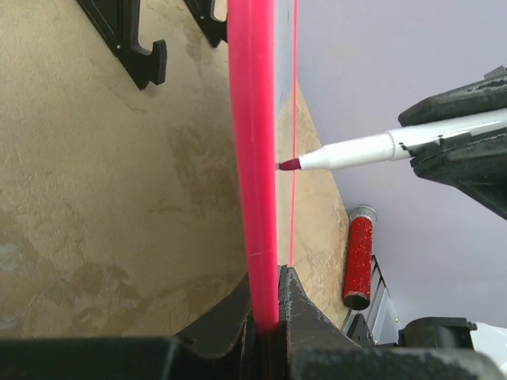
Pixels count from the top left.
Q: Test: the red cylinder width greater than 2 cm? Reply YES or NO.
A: YES
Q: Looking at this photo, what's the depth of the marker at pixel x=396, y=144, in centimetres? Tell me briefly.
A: Looks like 11 cm.
